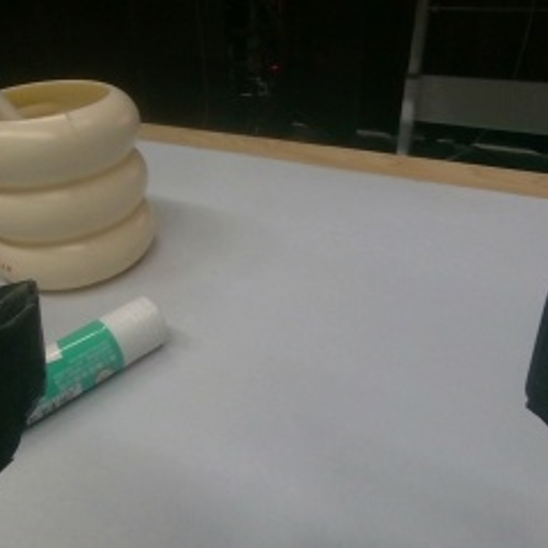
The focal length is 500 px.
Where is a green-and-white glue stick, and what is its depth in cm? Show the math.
Pixel: (126, 334)
Endpoints: (72, 334), (101, 380)
Size in the image = √((101 - 72)² + (380 - 334)²) = 54 px
Physical size ≈ 2.4 cm
Depth = focal length × physical size / size in the image = 500 × 2.4 / 54 = 22.2 cm
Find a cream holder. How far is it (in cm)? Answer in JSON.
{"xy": [51, 165], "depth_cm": 24.2}
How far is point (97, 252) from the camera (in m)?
0.28
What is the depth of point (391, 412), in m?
0.20
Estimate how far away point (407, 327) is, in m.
0.25
